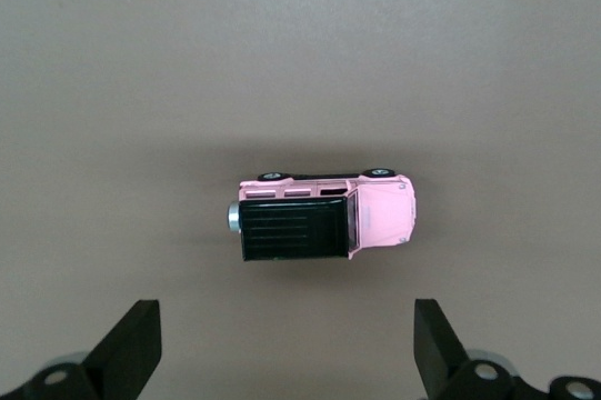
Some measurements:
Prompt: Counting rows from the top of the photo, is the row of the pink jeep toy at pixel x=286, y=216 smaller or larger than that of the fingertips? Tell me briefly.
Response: The row number is smaller for the pink jeep toy at pixel x=286, y=216.

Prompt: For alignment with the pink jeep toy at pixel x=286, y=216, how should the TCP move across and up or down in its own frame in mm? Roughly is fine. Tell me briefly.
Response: Go 9 millimetres to the left and 4 millimetres up.

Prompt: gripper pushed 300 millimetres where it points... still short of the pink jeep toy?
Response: no

